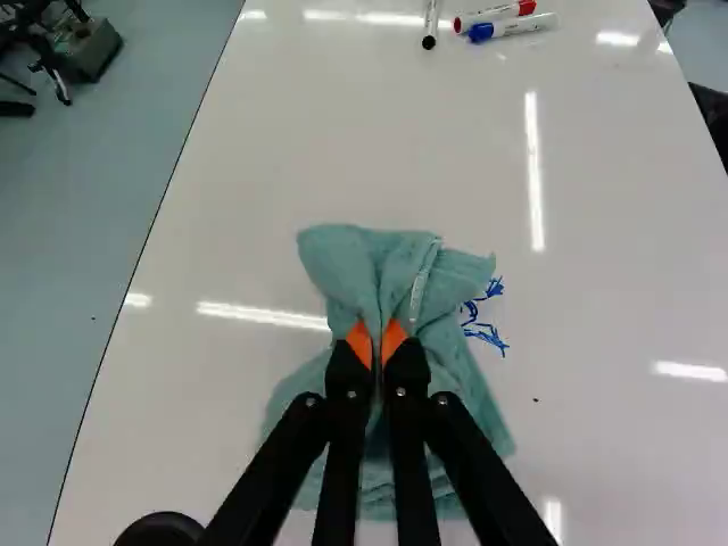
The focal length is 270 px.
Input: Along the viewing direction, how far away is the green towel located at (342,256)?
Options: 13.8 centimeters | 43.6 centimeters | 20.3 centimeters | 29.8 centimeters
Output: 20.3 centimeters
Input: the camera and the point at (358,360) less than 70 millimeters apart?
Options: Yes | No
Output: No
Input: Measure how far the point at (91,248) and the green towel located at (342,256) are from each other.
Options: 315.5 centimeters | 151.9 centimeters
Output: 151.9 centimeters
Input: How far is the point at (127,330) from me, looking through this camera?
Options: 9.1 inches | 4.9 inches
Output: 9.1 inches
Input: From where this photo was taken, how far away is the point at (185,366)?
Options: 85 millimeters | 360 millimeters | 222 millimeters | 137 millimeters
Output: 222 millimeters
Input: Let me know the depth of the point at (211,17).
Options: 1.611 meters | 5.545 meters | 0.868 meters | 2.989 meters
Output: 1.611 meters
